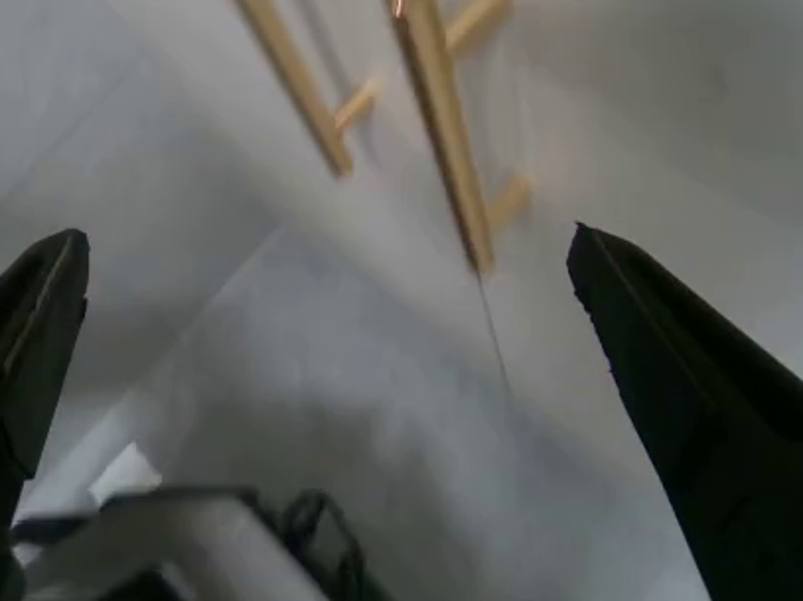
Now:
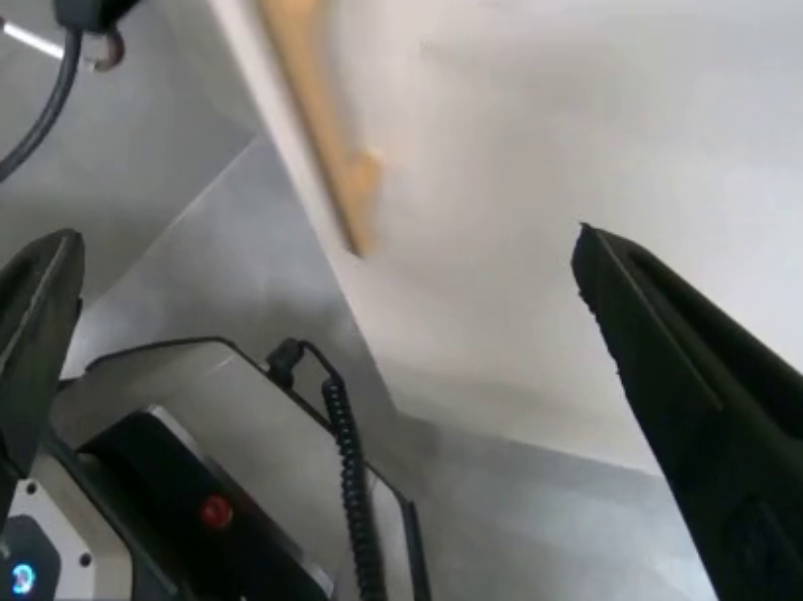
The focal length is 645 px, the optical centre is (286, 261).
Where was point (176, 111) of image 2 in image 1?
[201, 209]
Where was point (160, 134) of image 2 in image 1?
[186, 233]
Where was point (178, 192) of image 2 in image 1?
[210, 280]
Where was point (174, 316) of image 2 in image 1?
[208, 407]
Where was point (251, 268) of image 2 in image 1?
[284, 365]
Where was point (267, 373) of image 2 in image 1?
[283, 534]
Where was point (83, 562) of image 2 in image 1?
out of view
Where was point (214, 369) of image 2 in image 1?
[228, 517]
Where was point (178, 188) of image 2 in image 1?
[210, 277]
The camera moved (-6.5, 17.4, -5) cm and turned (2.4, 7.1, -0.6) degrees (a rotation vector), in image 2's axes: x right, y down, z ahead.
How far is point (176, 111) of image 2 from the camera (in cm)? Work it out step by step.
Match in image 1: (201, 209)
Lens distortion: small
With the camera's turn undone = (201, 209) rotated by (-2.4, -7.1, 0.6) degrees = (119, 234)
Disparity in y = 234 - 111 = 123 px
Pixels from centre = 234 - 261 = -27 px
Depth = (focal length · move down - pixels from centre · move ahead) / disparity = (645 · 17.4 - (-27) · (-5)) / 123 = (11223 - 135) / 123 = 11088 / 123 = 90.1 cm
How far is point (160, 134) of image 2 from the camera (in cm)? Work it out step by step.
Match in image 1: (186, 233)
Lens distortion: small
With the camera's turn undone = (186, 233) rotated by (-2.4, -7.1, 0.6) degrees = (102, 258)
Disparity in y = 258 - 134 = 124 px
Pixels from centre = 258 - 261 = -3 px
Depth = (focal length · move down - pixels from centre · move ahead) / disparity = (645 · 17.4 - (-3) · (-5)) / 124 = (11223 - 15) / 124 = 11208 / 124 = 90.4 cm
